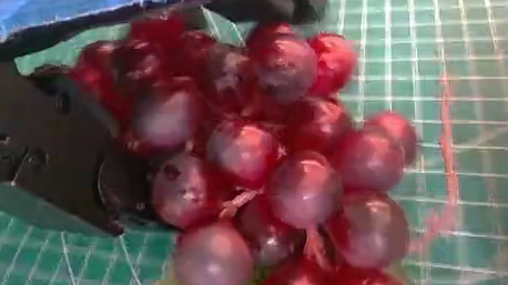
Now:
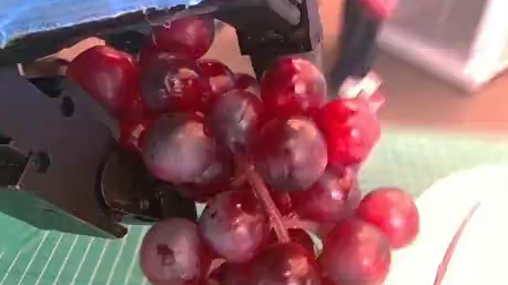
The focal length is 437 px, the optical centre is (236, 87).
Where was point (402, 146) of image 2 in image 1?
out of view
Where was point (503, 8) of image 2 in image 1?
out of view
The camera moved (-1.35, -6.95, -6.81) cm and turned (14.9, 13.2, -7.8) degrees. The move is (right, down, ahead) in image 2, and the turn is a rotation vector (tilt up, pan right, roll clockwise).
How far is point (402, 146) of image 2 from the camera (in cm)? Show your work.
Same point in image 1: out of view, so can't triangulate
Estimated depth: about 35.6 cm
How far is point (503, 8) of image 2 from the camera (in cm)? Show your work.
Same point in image 1: out of view, so can't triangulate
Estimated depth: about 145.9 cm
